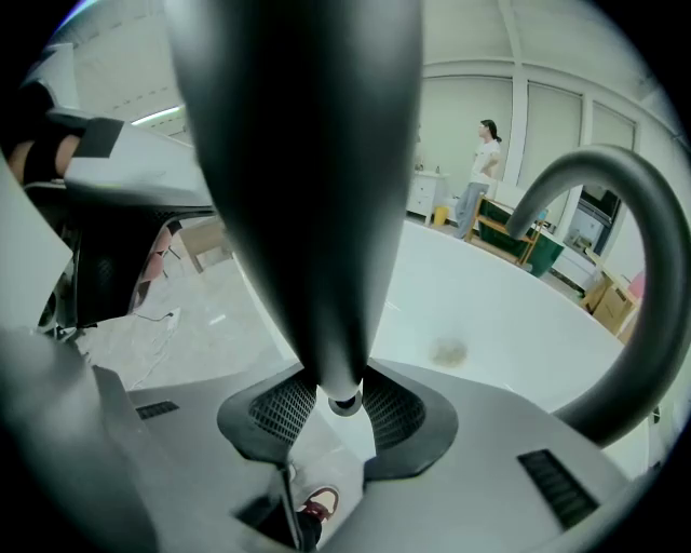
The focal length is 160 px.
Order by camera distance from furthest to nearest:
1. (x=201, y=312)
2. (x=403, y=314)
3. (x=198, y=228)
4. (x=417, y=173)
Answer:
(x=417, y=173) > (x=198, y=228) > (x=201, y=312) > (x=403, y=314)

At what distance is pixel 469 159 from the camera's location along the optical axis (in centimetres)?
178.2

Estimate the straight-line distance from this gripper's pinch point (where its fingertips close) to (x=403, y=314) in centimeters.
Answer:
79.3

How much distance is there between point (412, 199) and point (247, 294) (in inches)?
97.96

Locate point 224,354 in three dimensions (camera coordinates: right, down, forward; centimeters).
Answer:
(-68.6, 44.1, 75.7)

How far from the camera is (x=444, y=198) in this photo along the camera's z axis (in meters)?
2.27

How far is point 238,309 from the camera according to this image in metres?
1.03

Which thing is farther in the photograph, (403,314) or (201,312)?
(201,312)

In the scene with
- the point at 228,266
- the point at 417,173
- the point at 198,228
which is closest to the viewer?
the point at 198,228

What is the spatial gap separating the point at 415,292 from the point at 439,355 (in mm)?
313

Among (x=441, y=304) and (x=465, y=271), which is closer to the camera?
(x=465, y=271)

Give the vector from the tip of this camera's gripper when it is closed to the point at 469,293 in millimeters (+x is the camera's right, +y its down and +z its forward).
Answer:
(507, 10, 455)

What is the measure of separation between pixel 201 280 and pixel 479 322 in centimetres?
207.3

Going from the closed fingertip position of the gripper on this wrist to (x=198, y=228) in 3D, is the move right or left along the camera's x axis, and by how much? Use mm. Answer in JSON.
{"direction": "left", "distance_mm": 1359}

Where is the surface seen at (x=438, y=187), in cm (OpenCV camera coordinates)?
(137.1, -131.1, 200.5)

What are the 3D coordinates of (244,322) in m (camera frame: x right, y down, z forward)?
(-0.652, 0.293, 0.952)

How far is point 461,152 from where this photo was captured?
181.5cm

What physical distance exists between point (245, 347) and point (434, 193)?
2722mm

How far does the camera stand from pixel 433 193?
2004 millimetres

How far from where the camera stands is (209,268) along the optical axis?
1432 mm

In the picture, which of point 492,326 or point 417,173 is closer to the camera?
point 492,326

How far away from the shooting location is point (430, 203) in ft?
6.90

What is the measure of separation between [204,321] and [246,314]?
1.097 ft

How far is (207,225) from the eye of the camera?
1241 mm

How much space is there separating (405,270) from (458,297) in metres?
0.28

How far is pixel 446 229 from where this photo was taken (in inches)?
85.93

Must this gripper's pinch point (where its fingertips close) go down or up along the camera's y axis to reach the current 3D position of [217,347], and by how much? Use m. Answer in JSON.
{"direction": "down", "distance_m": 0.363}
